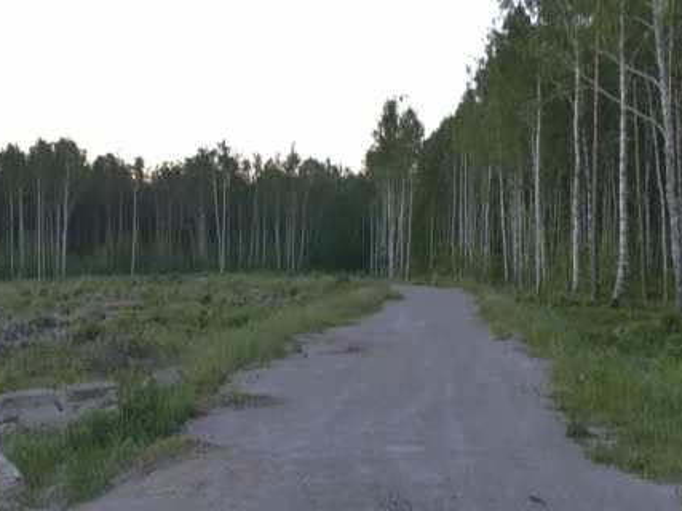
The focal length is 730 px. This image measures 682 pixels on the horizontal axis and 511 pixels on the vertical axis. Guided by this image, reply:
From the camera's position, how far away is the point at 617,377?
909 centimetres

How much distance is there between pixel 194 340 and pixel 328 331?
3.25 meters

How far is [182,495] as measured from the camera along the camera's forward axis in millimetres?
5523

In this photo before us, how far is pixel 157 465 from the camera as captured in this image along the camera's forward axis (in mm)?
6446

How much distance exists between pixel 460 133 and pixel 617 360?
3198 cm

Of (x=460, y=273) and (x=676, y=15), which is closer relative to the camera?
(x=676, y=15)

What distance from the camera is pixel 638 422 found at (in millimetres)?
7383

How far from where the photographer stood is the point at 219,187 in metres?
75.1

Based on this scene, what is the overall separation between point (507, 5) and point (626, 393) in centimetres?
2057

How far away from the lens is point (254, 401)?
30.2ft

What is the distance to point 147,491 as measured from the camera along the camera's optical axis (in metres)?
5.72

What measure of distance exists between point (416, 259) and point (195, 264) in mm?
22690

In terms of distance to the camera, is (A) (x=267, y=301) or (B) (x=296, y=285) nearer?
(A) (x=267, y=301)

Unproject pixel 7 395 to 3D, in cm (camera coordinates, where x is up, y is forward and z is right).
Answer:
(-180, 951, -430)

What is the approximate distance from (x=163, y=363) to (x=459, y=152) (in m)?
35.2

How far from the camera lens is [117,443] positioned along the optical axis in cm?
697

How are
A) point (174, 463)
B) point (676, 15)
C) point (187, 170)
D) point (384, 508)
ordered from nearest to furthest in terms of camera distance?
point (384, 508), point (174, 463), point (676, 15), point (187, 170)

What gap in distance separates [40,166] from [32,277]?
9.41 meters

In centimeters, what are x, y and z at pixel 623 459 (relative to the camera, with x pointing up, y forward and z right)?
(-177, 624, 245)

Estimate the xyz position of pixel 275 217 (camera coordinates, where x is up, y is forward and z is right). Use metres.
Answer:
(3.99, 77.47, -6.93)

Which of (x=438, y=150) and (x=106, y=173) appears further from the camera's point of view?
(x=106, y=173)

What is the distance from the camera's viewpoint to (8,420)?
9.18 metres

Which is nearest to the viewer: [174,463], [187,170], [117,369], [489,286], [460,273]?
[174,463]
